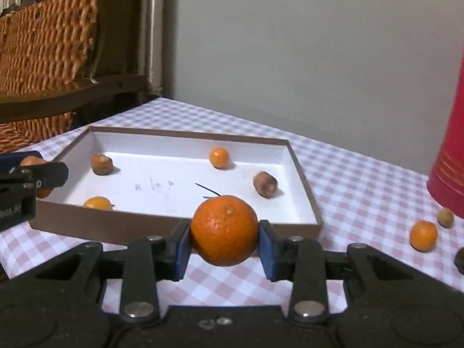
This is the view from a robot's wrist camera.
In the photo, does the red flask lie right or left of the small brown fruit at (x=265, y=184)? Right.
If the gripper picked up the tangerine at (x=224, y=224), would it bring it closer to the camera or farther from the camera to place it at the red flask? Farther.
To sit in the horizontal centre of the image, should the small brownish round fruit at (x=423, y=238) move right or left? Left.
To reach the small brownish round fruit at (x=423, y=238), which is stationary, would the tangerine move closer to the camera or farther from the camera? Farther.
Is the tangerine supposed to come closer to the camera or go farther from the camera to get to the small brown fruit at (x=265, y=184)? Farther.
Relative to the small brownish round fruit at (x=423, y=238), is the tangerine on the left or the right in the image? Left.
